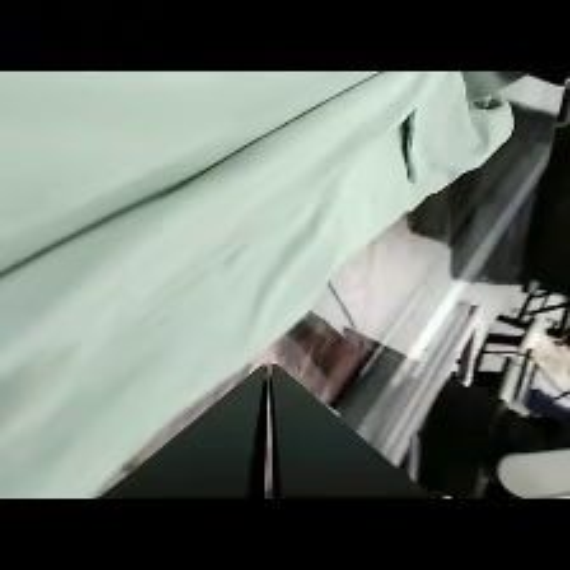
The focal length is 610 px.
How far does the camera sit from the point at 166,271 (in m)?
0.25

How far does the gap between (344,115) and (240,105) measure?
0.09m

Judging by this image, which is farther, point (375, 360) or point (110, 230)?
point (375, 360)

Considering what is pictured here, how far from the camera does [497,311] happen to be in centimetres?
105.6

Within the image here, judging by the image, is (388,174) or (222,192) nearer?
(222,192)

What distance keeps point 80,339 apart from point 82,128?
0.07m

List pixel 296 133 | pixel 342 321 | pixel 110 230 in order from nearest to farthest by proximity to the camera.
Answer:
pixel 110 230
pixel 296 133
pixel 342 321

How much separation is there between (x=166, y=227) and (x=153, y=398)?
0.08 meters

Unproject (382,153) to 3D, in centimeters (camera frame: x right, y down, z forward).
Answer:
(7.4, -8.9, 38.7)

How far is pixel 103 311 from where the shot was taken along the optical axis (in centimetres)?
22.5

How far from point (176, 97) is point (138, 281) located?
0.07 meters

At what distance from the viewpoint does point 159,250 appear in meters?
0.24

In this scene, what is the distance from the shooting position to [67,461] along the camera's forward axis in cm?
23.6

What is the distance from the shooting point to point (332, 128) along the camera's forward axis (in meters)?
0.32

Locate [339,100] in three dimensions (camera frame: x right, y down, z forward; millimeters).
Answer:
(39, -103, 324)

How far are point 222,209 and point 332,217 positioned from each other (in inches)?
4.29

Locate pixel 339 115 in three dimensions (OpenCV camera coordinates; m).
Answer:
(0.039, -0.095, 0.323)

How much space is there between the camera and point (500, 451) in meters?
0.67

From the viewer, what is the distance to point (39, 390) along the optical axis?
21.2 cm

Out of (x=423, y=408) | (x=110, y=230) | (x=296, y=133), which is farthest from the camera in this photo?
(x=423, y=408)

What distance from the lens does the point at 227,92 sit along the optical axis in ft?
0.80

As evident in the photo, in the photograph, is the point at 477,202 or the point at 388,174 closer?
the point at 388,174

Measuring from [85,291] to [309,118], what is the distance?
0.501 ft
